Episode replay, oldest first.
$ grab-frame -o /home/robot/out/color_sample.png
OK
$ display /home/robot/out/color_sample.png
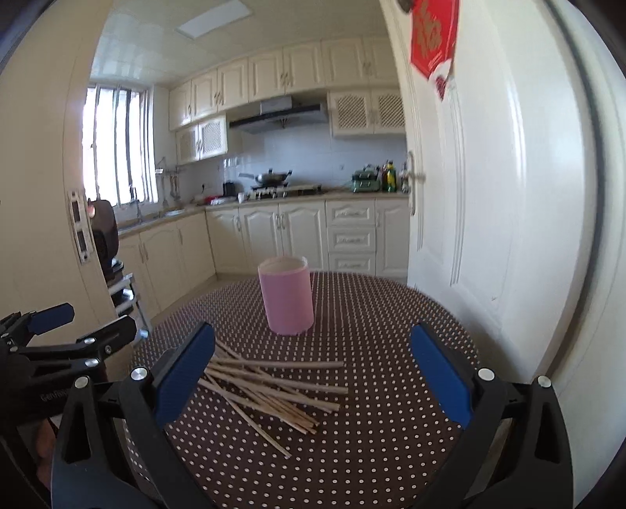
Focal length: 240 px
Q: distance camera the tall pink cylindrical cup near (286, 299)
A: About 0.4 m
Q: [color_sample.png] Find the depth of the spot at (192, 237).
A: About 2.0 m
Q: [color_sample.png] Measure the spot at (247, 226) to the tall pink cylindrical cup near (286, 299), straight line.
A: About 1.9 m
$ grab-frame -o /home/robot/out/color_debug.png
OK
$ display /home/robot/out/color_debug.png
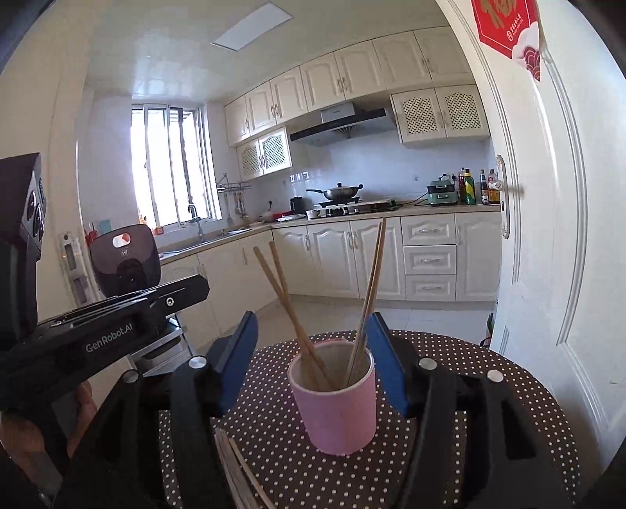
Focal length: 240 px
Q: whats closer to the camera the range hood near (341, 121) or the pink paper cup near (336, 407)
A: The pink paper cup
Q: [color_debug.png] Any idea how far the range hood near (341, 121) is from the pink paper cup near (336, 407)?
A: About 2.0 m
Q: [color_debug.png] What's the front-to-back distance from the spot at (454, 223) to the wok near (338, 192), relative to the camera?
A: About 0.6 m
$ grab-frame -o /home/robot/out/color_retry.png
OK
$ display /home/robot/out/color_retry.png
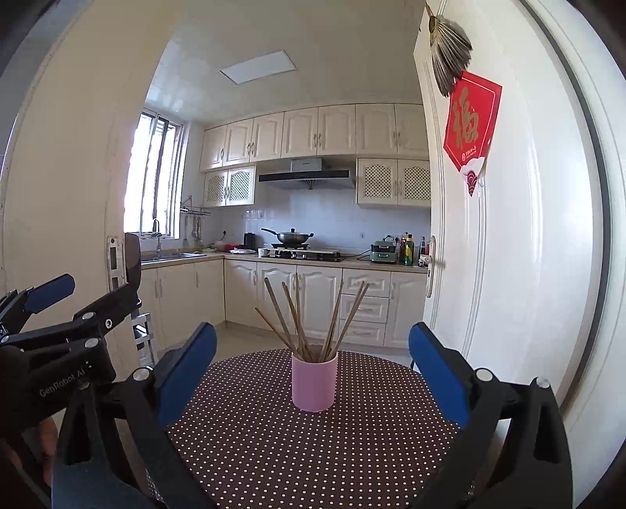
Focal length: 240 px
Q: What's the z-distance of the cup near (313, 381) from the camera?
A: About 0.4 m
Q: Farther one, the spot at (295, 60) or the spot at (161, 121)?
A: The spot at (161, 121)
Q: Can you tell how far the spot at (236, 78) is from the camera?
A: About 1.5 m
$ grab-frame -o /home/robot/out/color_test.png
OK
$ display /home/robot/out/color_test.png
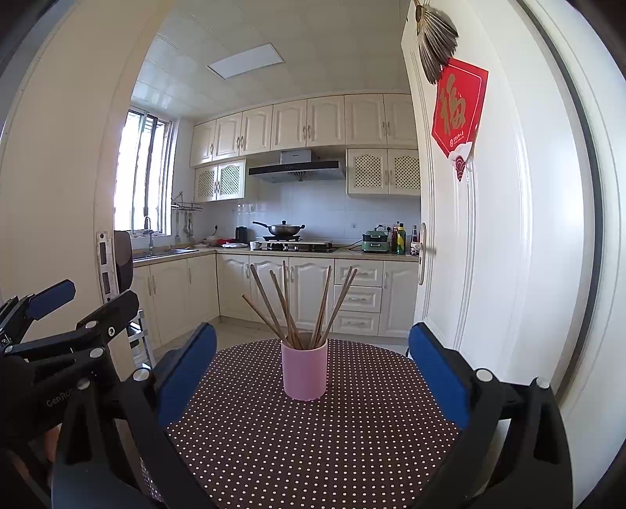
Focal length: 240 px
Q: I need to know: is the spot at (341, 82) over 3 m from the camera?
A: No
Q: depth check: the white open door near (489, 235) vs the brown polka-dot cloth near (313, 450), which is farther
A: The white open door
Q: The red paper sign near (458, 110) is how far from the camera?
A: About 0.5 m
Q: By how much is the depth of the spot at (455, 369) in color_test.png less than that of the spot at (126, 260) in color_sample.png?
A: 1.2 m
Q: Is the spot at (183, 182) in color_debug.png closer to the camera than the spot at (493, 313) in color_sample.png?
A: No
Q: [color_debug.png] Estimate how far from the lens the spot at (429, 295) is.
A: About 1.7 m
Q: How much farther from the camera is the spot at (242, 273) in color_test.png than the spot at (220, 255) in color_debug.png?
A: 0.5 m
